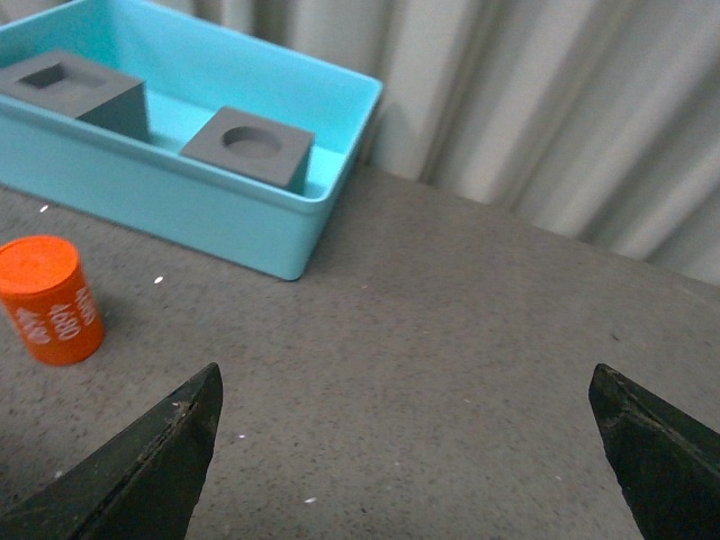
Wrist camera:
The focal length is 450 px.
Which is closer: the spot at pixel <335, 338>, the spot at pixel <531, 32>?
The spot at pixel <335, 338> sits closer.
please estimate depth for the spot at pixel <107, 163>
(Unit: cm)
Looks like 33.8 cm.
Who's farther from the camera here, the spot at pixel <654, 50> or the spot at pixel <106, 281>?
The spot at pixel <654, 50>, it's more distant.
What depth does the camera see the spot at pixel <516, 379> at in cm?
38.3 cm.
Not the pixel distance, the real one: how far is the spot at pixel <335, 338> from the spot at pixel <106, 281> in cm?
Approximately 18.8 cm.
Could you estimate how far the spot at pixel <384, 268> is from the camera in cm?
The spot at pixel <384, 268> sits about 43.8 cm away.
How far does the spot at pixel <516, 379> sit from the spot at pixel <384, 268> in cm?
About 15.7 cm, straight-line.
